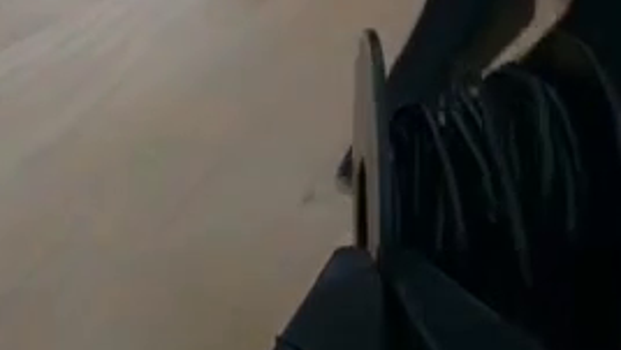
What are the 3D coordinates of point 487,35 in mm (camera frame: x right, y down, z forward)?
(42, -33, 178)

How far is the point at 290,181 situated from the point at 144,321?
78 mm

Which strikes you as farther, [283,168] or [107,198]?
[283,168]

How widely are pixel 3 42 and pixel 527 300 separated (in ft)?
0.672

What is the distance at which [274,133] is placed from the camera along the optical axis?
27.4 cm

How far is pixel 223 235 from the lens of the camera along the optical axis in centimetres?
23.1

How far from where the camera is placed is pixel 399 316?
0.085 metres

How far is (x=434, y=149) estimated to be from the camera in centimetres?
12.9

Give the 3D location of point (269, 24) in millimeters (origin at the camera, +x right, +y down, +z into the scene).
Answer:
(-17, -66, 326)

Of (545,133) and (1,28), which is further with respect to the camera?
(1,28)

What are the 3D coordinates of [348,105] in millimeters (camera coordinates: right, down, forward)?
(16, -28, 304)

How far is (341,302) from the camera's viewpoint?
86 millimetres

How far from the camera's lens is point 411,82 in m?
0.176

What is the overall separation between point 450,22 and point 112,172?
11.6 cm

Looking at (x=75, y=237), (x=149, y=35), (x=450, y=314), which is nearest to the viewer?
(x=450, y=314)

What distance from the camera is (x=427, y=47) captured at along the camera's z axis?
17.5 centimetres

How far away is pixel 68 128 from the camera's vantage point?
0.783 ft

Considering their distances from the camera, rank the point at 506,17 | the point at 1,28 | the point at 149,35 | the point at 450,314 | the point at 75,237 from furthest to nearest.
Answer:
the point at 149,35, the point at 1,28, the point at 75,237, the point at 506,17, the point at 450,314

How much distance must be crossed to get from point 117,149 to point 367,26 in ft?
0.519

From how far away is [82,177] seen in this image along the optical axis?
0.227 meters

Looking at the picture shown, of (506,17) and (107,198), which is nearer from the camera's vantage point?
(506,17)

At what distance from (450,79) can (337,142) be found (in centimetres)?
11.1

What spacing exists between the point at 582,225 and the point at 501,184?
15 millimetres
